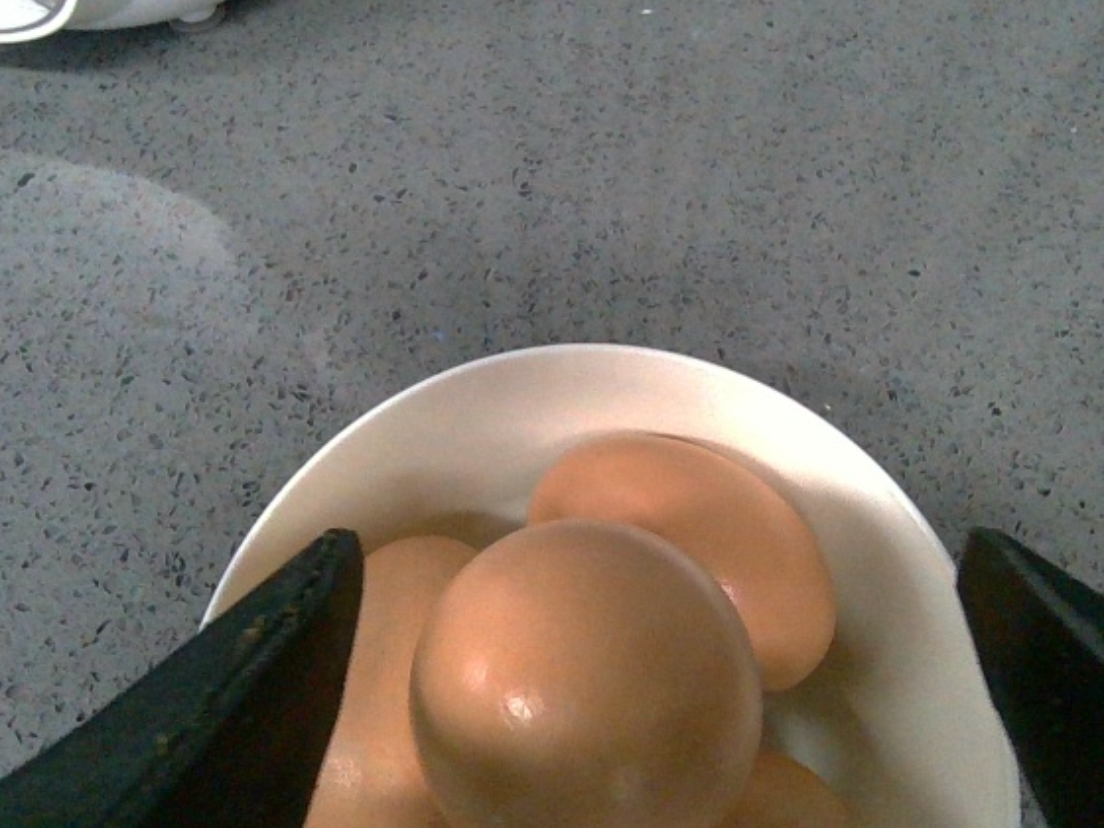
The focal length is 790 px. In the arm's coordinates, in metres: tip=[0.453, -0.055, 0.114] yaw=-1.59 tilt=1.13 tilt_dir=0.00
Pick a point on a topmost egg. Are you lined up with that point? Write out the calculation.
Topmost egg: at (588, 683)
Going straight down, the gripper lands at: (644, 552)
Error right in the picture ≈ -0.007 m
Error up in the picture ≈ -0.019 m
Picture right, in the arm's axes = (cos(yaw), sin(yaw)) = (cos(-1.59), sin(-1.59)) = (-0.019, -1.000)
Picture up, in the arm's axes = (-sin(yaw), cos(yaw)) = (1.000, -0.019)
Move = error right · picture right + error up · picture up = -0.007 · (-0.019, -1.000) + (-0.019) · (1.000, -0.019) = (-0.019, 0.007) m
New position = tip + move = (0.453, -0.055) + (-0.019, 0.007) = (0.434, -0.048) m
Distance to move = √((-0.019)² + 0.007²) = 0.02025 m
Lined up (within 0.02 m)? 0.02025 ≥ 0.02, so no
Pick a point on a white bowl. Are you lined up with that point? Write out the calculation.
White bowl: at (878, 545)
Going straight down, the gripper lands at: (644, 552)
Error right in the picture ≈ 0.039 m
Error up in the picture ≈ 0.011 m
Picture right, in the arm's axes = (cos(yaw), sin(yaw)) = (cos(-1.59), sin(-1.59)) = (-0.019, -1.000)
Picture up, in the arm's axes = (-sin(yaw), cos(yaw)) = (1.000, -0.019)
Move = error right · picture right + error up · picture up = 0.039 · (-0.019, -1.000) + 0.011 · (1.000, -0.019) = (0.010, -0.039) m
New position = tip + move = (0.453, -0.055) + (0.010, -0.039) = (0.463, -0.094) m
Distance to move = √(0.010² + (-0.039)²) = 0.040 m
Lined up (within 0.02 m)? 0.040 ≥ 0.02, so no
